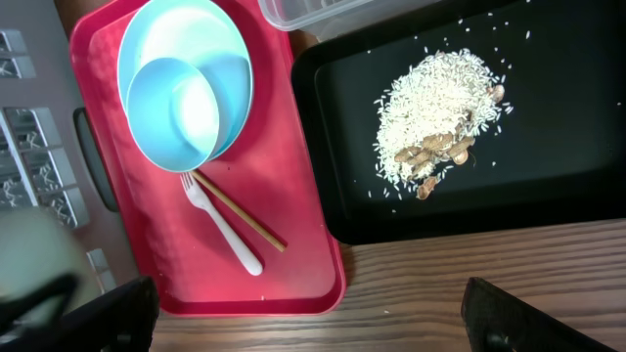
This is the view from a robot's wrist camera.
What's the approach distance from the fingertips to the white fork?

Looks like 275 mm.

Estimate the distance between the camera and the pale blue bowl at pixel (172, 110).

Around 381 mm.

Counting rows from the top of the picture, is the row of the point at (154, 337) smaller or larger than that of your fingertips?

The row number is larger for the point at (154, 337).

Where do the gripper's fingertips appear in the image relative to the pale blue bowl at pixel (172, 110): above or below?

In the image, the gripper's fingertips are below the pale blue bowl at pixel (172, 110).

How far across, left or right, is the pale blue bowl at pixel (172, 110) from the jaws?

168 mm to the left, more or less.

